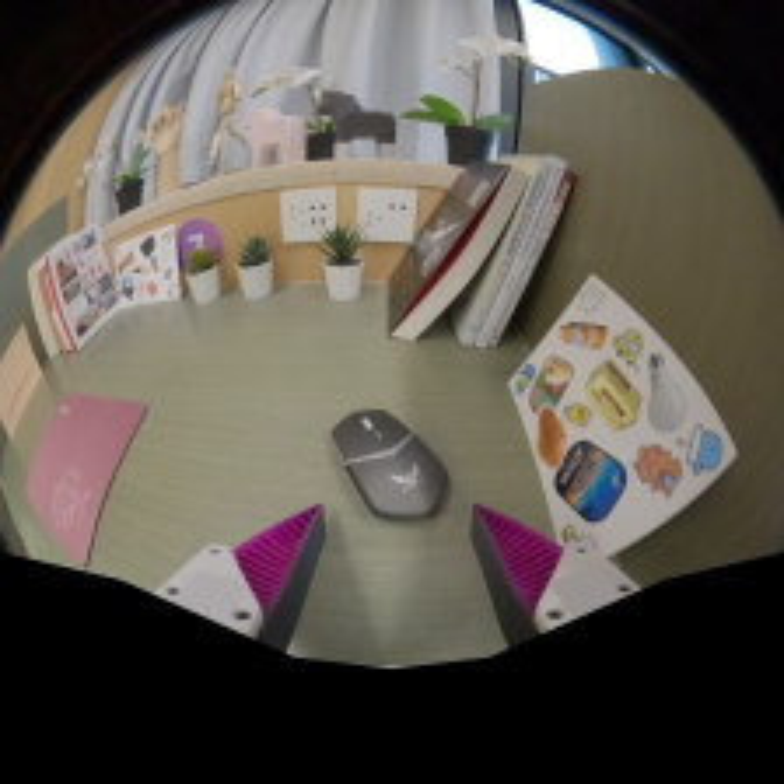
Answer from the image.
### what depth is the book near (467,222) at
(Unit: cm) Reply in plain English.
The image puts the book near (467,222) at a depth of 27.4 centimetres.

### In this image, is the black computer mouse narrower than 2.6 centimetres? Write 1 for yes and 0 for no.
0

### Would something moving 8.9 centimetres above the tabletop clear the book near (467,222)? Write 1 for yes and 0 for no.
0

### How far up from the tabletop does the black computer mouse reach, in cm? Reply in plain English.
In this pose, the height of the black computer mouse is 2.8 centimetres.

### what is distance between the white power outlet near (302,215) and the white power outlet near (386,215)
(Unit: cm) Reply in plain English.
A string stretched from the white power outlet near (302,215) to the white power outlet near (386,215) would measure 13.0 centimetres.

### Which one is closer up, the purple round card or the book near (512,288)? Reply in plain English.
Between the purple round card and the book near (512,288), the one more in the foreground is the book.

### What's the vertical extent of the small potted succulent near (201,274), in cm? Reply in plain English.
As it sits, the small potted succulent near (201,274) is 8.7 centimetres tall.

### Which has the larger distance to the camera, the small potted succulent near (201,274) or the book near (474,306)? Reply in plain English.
Of the small potted succulent near (201,274) and the book near (474,306), the one with the larger depth is the small potted succulent.

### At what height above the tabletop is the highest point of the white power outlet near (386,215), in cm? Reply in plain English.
Measured up from the tabletop, the highest point of the white power outlet near (386,215) is at 15.0 centimetres.

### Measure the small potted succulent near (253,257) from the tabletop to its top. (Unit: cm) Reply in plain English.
In this pose, the height of the small potted succulent near (253,257) is 9.0 centimetres.

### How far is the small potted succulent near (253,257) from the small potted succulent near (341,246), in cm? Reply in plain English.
Measured point to point, the small potted succulent near (253,257) and the small potted succulent near (341,246) are 14.1 centimetres apart.

